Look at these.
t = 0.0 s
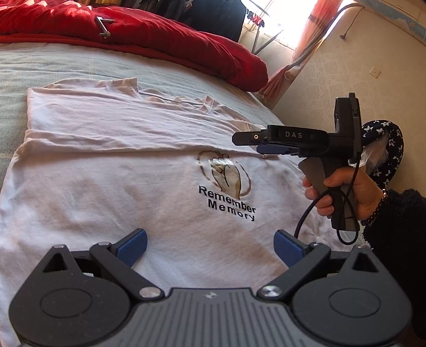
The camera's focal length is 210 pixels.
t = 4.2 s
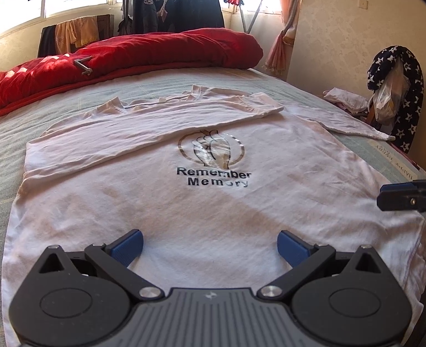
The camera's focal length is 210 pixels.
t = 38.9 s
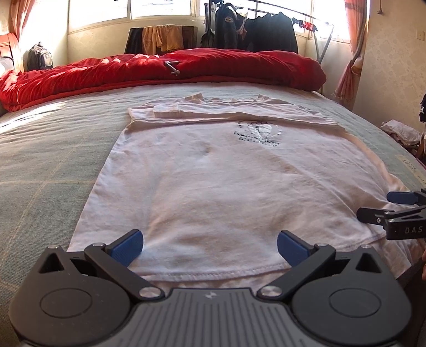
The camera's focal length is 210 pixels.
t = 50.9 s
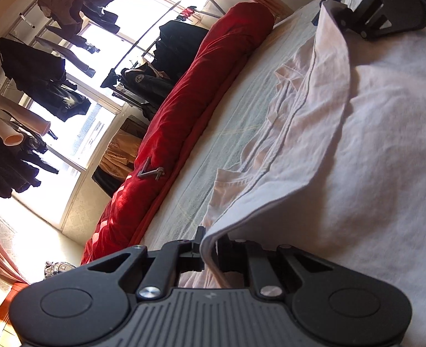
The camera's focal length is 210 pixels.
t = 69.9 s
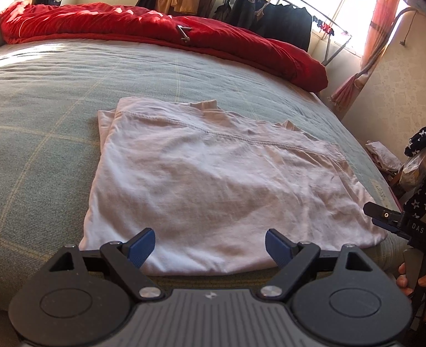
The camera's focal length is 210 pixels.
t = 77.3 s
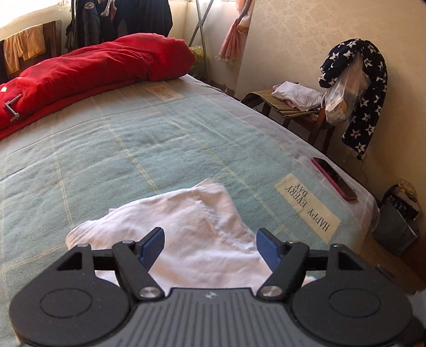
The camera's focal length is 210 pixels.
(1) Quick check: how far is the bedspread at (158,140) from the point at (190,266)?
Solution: 31.3 cm.
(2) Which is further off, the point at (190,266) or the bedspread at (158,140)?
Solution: The bedspread at (158,140).
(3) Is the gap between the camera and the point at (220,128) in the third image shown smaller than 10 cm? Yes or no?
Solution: No.
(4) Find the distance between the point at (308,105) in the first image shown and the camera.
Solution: 168.6 cm.
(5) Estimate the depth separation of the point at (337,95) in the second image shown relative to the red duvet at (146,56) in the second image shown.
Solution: 45.3 cm.
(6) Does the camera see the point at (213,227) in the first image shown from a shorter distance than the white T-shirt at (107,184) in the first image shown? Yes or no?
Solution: No.
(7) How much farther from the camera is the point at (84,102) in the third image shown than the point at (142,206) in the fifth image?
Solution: 37.6 cm.
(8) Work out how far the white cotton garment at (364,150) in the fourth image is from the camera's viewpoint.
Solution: 9.3 cm.
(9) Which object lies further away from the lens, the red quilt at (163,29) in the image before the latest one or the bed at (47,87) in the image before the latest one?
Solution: The red quilt.
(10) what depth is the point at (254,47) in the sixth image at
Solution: 154.4 cm.
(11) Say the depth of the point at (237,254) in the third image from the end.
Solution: 9.5 cm.
